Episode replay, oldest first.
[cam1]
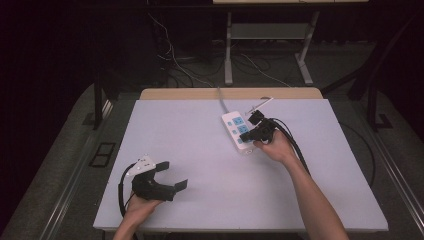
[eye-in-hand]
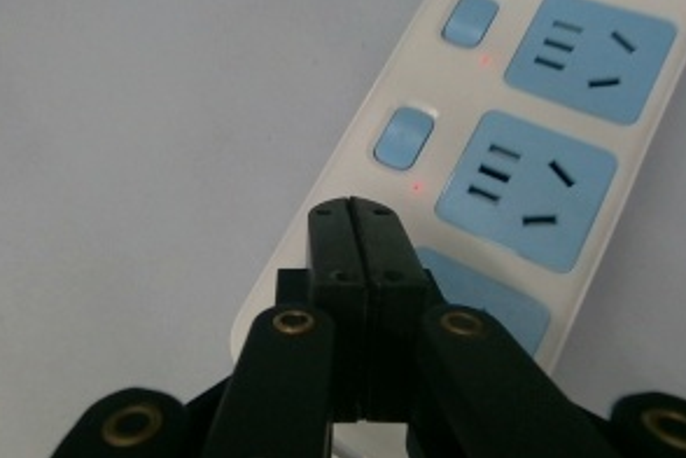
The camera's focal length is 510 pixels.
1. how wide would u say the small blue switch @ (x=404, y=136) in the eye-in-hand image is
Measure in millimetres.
11 mm
